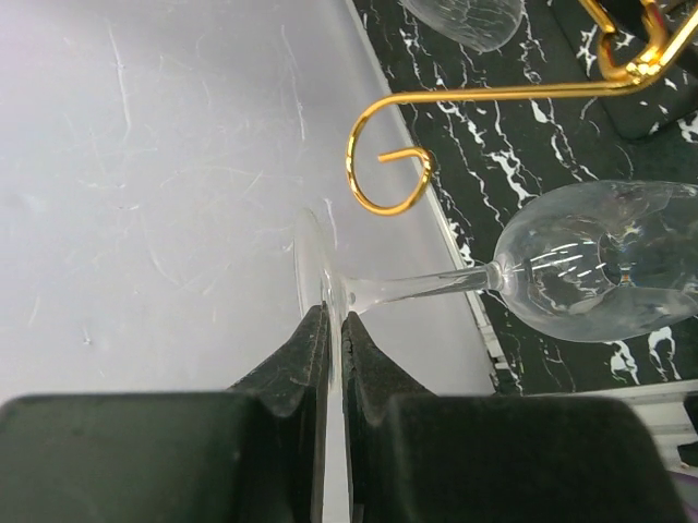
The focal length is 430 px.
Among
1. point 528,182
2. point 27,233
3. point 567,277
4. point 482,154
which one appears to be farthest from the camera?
point 482,154

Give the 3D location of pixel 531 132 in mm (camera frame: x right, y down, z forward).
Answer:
(196, -136, 437)

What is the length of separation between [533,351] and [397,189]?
10.05 inches

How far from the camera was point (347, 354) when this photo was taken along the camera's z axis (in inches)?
3.96

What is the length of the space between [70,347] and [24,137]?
15.9 centimetres

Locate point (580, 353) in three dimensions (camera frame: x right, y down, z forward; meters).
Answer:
(0.249, 0.093, 0.440)

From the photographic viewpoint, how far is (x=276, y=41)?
50.9 cm

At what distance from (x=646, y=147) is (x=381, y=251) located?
0.894ft

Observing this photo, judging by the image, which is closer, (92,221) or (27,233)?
(27,233)

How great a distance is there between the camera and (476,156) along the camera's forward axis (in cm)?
48.7

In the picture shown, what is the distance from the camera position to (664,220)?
0.524ft

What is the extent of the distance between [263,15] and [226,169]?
232 mm

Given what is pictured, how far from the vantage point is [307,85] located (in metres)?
0.517

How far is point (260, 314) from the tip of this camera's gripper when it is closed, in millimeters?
246

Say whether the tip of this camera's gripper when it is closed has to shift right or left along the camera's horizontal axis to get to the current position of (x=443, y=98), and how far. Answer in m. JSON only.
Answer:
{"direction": "right", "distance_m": 0.045}

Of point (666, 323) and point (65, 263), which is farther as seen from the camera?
point (65, 263)

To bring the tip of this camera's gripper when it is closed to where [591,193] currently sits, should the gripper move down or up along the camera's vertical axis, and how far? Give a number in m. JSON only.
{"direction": "up", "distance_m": 0.048}

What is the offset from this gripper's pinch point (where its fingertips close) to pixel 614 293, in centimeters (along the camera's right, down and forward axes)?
(10.5, -0.8, 1.1)

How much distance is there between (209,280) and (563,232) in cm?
28.2

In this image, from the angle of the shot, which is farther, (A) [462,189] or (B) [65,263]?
(A) [462,189]

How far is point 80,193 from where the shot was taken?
1.057 feet

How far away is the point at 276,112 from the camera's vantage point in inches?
18.58

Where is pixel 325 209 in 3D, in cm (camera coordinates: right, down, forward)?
(-1.7, -6.0, 47.2)

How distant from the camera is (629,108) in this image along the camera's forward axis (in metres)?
0.359

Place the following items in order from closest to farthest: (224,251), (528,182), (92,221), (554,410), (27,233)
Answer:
1. (554,410)
2. (27,233)
3. (92,221)
4. (224,251)
5. (528,182)

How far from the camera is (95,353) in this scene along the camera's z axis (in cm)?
29.5
